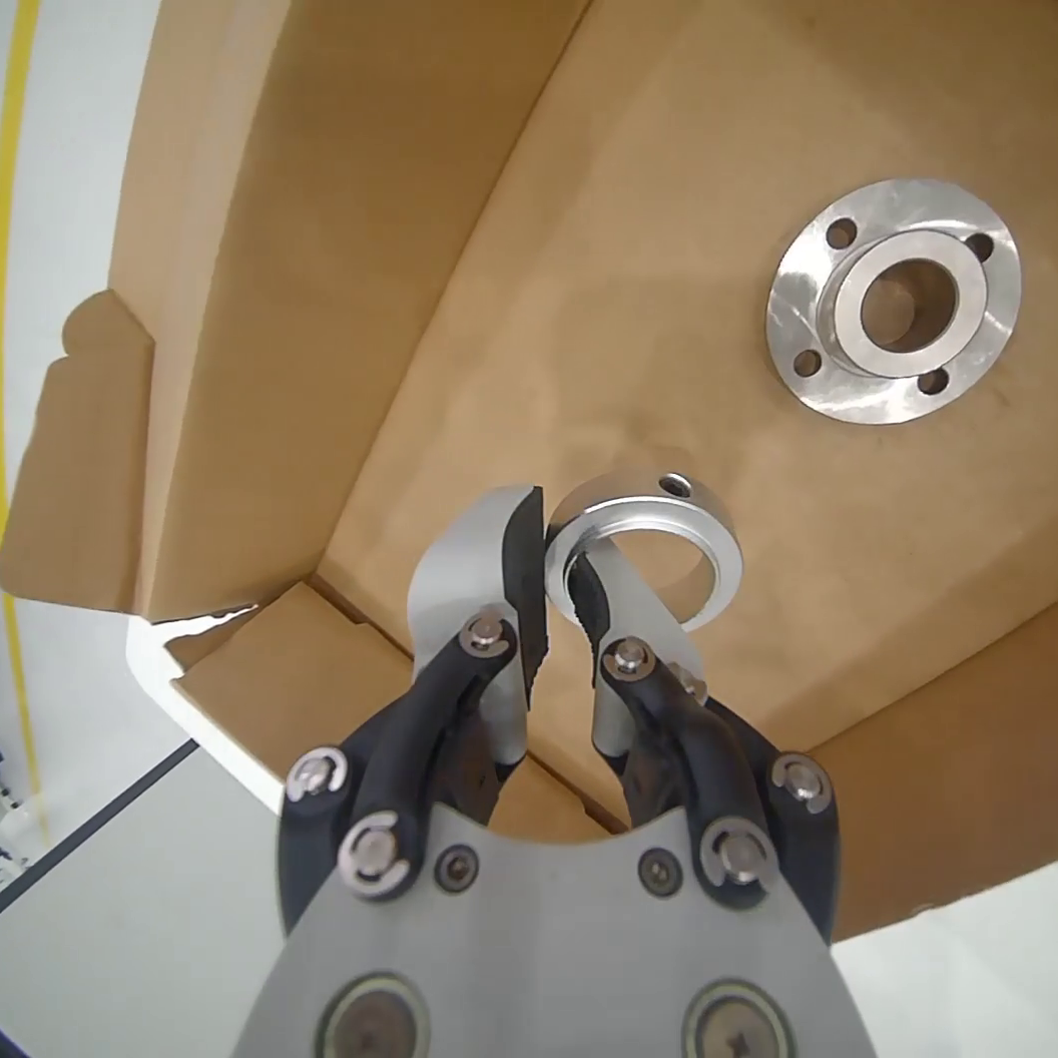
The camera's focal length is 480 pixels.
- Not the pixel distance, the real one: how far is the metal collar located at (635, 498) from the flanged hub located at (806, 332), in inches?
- 2.6 in
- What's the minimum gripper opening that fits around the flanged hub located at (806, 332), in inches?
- 2.2 in
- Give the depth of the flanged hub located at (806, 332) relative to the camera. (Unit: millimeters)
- 119 mm
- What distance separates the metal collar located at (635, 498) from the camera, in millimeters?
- 104 mm
